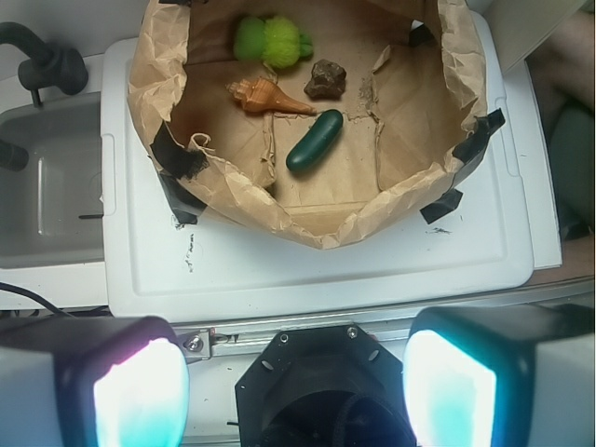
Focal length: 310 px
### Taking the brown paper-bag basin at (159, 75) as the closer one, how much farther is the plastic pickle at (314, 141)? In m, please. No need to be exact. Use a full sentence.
The depth of the plastic pickle at (314, 141) exceeds that of the brown paper-bag basin at (159, 75) by 0.08 meters.

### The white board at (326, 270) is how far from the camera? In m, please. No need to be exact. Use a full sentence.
From where the picture was taken, the white board at (326, 270) is about 0.29 meters away.

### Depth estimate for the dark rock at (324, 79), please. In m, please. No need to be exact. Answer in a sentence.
The camera's distance to the dark rock at (324, 79) comes out to 0.28 meters.

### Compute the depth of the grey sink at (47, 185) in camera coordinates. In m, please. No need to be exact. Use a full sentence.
From where the picture was taken, the grey sink at (47, 185) is about 0.31 meters away.

